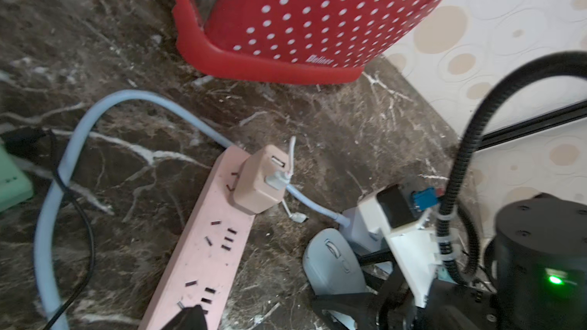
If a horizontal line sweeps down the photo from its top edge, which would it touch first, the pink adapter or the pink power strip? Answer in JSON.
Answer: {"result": "the pink adapter"}
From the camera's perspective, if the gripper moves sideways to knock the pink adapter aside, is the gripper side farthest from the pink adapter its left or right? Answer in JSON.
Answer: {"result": "right"}
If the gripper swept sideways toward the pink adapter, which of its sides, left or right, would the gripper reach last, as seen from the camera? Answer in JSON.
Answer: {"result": "left"}
